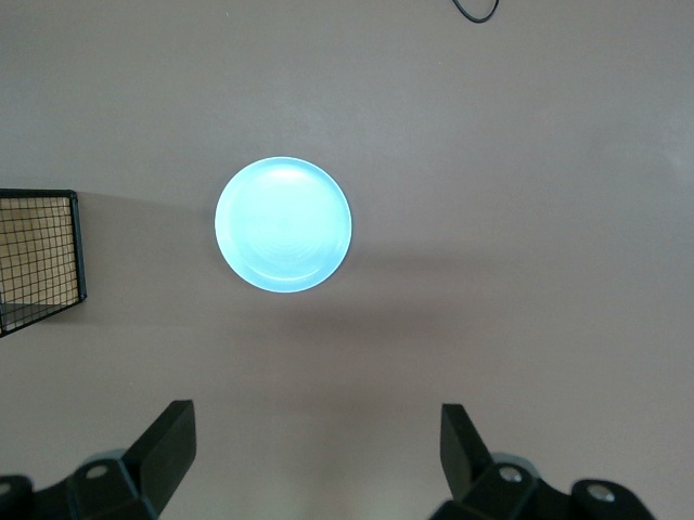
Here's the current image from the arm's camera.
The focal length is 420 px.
Query: How far away from the viewer does point <483, 82> sit in centimetres? Round it. Format: JSON
Result: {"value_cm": 56}
Query: I'd like to know the distance between point <423, 63> and point <158, 444>. I need it in centimetres. Round it. Format: JSON
Result: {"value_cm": 56}
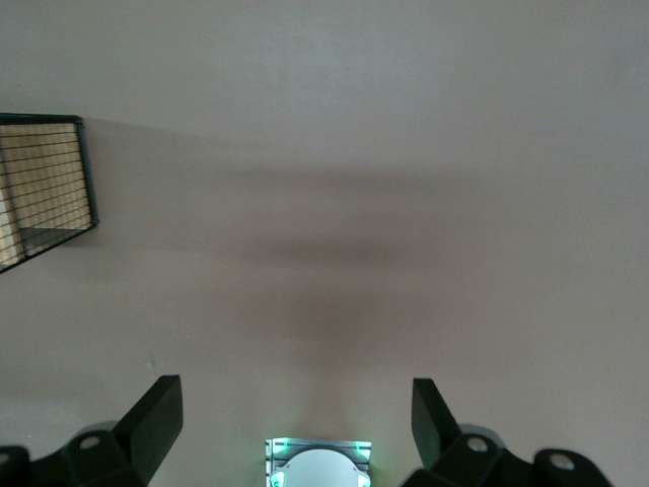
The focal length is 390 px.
Query: How far away from the viewer does point <191, 387> sit in centimetres? Round it. Format: JSON
Result: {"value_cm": 69}
Query: I'd like to know the distance between point <144, 472> and point <222, 50>. I need it in centimetres. Round it. Format: JSON
Result: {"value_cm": 51}
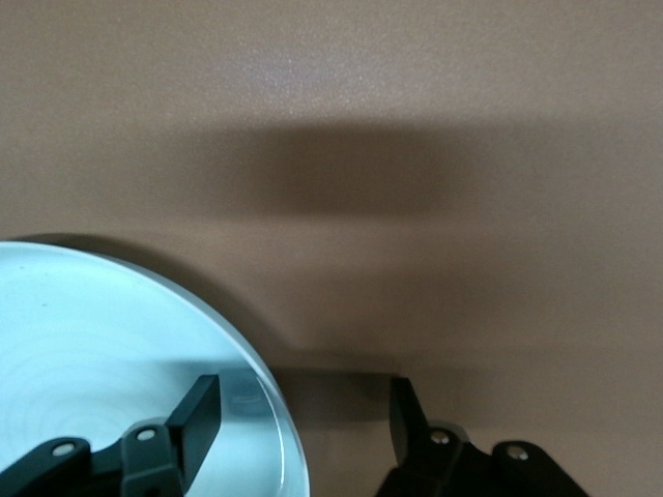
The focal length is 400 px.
Query: How far away from the viewer does point <473, 360> sit in centimetres? Round it. Format: JSON
Result: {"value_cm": 15}
Query: I'd like to know the distance between point <282, 382> and point <398, 377>. I need it in centimetres. Round it. Format: JSON
Result: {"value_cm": 4}
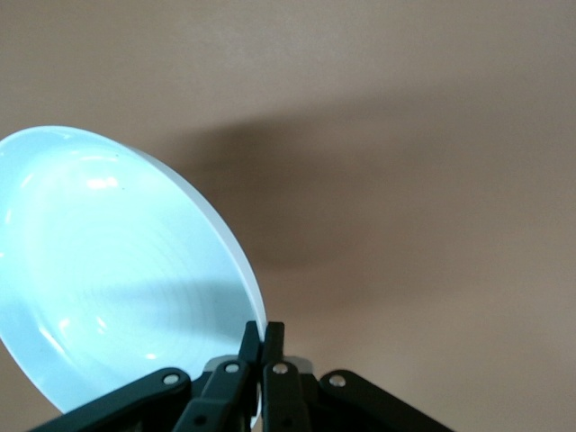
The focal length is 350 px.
Query: How far away from the viewer does point <188, 85> sit in centimetres? Round it. Format: JSON
Result: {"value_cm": 40}
Query: I'd like to know the distance between point <522, 109> and point <462, 64>. I need it in centimetres. Round it. Format: JSON
Result: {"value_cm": 10}
